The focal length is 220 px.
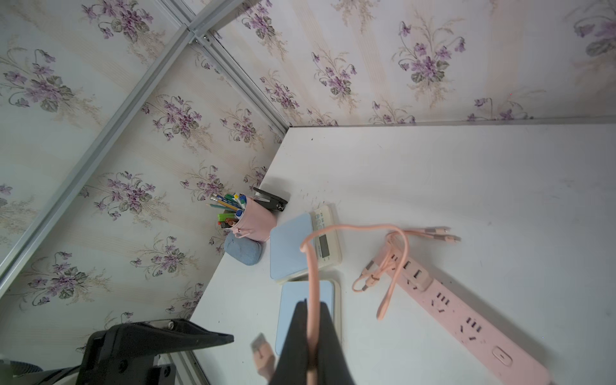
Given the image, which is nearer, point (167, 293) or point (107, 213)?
point (107, 213)

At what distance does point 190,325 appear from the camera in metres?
0.23

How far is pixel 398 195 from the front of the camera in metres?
0.46

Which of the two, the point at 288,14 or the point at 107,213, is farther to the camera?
the point at 107,213

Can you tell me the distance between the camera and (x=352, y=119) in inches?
25.10

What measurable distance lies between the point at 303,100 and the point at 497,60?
45.8 centimetres

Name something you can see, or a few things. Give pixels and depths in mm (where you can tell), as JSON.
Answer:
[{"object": "adapter", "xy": [414, 276], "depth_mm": 357}, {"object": "pink cable", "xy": [312, 283]}]

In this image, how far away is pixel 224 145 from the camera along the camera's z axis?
70.8 centimetres

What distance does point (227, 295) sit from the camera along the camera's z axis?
0.60 metres

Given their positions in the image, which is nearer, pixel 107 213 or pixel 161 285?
pixel 107 213

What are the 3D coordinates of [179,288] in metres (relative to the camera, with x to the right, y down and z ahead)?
(-0.411, 0.285, 0.678)

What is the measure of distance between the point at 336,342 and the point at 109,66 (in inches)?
27.05

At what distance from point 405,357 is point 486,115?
45.2cm

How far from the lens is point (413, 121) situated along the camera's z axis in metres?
0.54

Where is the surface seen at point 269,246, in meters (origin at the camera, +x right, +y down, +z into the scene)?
(-0.113, 0.142, 0.594)

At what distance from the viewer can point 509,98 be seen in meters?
0.40

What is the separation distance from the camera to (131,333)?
0.17m

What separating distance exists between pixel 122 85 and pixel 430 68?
67.6 centimetres
